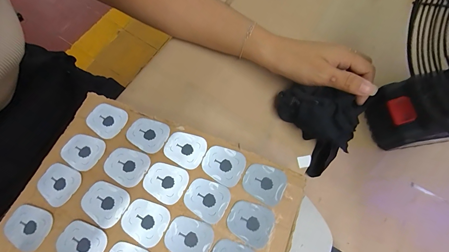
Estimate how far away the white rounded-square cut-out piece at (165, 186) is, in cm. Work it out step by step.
Edges: (147, 171), (183, 192)
Physical size ≈ 3.8 cm
Size in pixels = √((183 − 147)² + (192 − 171)²) = 42 px
Focal length ≈ 260 px
Distance = focal length × physical size ÷ size in pixels = 260 × 3.8 ÷ 42 = 23.5 cm
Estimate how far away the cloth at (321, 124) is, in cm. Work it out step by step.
Edges: (280, 91), (320, 175)
Physical size ≈ 11.0 cm
Size in pixels = √((320 − 280)² + (175 − 91)²) = 93 px
Distance = focal length × physical size ÷ size in pixels = 260 × 11.0 ÷ 93 = 30.8 cm
